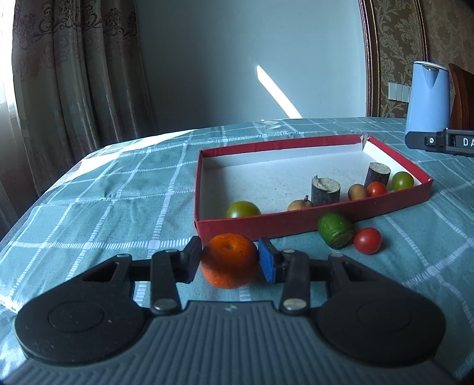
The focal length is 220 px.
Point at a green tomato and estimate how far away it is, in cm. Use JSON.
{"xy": [239, 209], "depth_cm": 21.2}
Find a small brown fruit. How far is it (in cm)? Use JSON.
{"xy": [358, 191], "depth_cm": 23.2}
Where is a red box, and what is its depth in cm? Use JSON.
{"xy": [270, 174], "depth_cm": 32.9}
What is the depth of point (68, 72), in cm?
58.6
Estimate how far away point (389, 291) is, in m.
0.056
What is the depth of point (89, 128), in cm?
76.1
